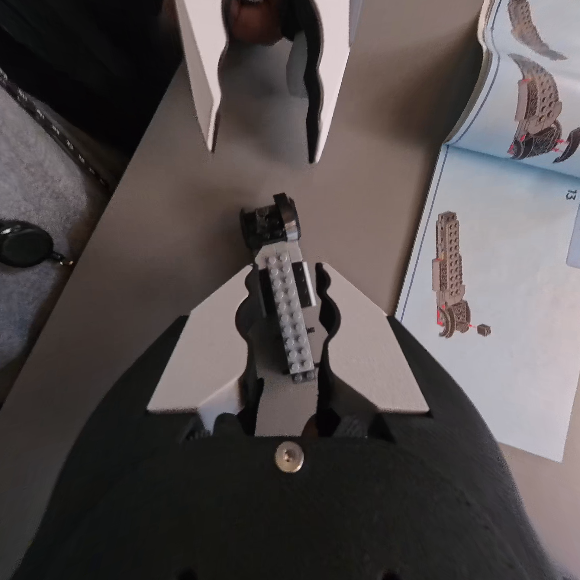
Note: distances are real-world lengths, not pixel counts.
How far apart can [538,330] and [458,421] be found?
16.7cm

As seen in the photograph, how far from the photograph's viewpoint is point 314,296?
167 millimetres

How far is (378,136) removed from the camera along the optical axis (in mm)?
189

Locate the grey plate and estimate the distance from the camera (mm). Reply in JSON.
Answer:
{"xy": [290, 314], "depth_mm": 162}

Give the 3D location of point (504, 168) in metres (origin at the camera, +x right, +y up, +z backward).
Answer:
(0.159, 0.090, -0.180)

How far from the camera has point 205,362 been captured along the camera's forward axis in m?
0.075

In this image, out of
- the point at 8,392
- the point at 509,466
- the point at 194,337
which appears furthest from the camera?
the point at 8,392

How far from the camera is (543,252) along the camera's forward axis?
173 mm

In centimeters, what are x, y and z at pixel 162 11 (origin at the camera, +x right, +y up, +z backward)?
(-11.7, 25.5, -22.2)

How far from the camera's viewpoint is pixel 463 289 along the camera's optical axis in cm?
17.3

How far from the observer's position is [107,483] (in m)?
0.049

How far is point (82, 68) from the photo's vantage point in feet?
0.739

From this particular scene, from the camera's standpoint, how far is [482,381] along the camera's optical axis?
6.56 inches

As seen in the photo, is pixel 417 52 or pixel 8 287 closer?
pixel 8 287

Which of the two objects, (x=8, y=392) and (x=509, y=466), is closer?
(x=509, y=466)

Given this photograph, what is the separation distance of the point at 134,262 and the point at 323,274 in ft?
0.496

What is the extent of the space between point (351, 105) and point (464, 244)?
13.8cm

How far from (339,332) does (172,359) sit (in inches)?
2.20
